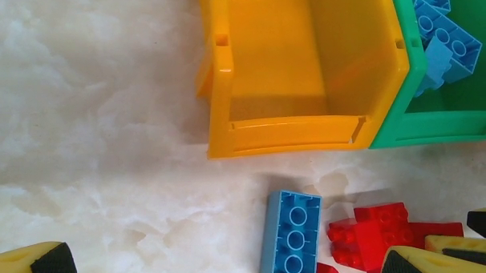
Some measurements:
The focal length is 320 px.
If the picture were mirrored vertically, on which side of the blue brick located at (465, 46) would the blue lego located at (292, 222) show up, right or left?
Left
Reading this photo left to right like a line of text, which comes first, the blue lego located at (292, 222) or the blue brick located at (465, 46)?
The blue lego
